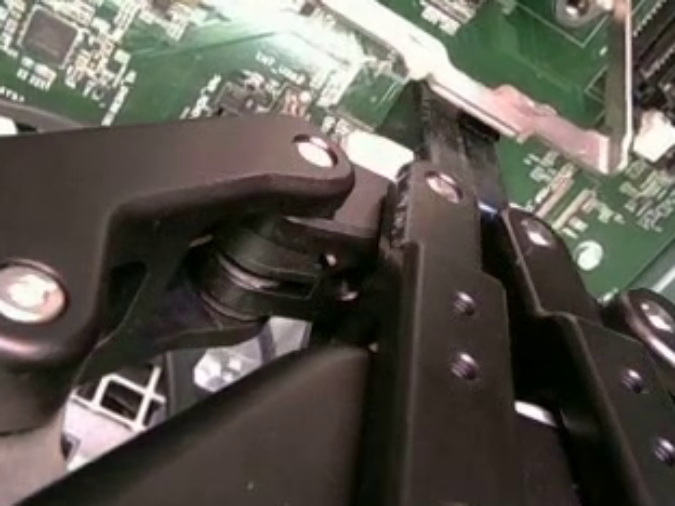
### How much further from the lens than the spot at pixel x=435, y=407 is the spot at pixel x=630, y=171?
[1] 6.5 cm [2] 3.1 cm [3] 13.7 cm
[3] 13.7 cm

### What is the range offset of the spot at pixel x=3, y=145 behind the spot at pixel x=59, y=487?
2.1 cm

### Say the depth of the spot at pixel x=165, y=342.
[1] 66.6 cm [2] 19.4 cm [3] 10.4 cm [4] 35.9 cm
[3] 10.4 cm

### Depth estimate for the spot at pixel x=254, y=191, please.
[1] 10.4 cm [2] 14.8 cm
[1] 10.4 cm

